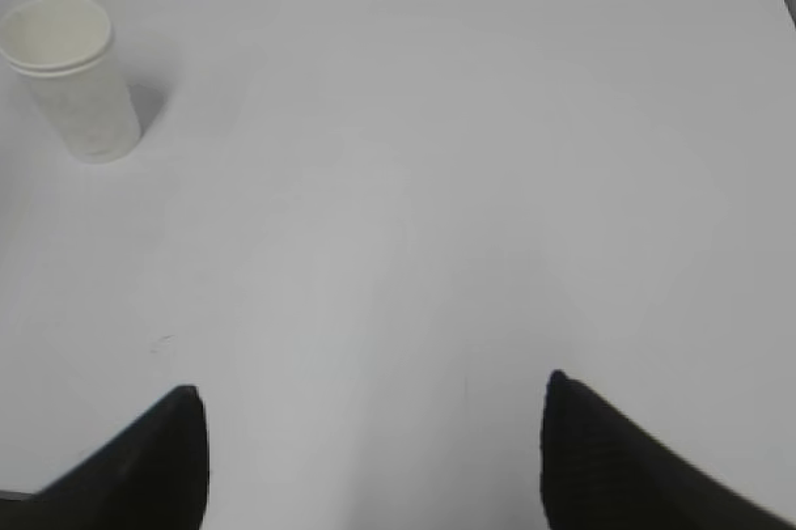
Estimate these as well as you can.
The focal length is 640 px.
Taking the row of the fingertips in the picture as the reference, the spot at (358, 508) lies below it.
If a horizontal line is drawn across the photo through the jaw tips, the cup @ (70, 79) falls above it.
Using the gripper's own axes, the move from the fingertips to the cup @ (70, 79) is 18.0 cm left, 2.7 cm up and 32.1 cm forward.
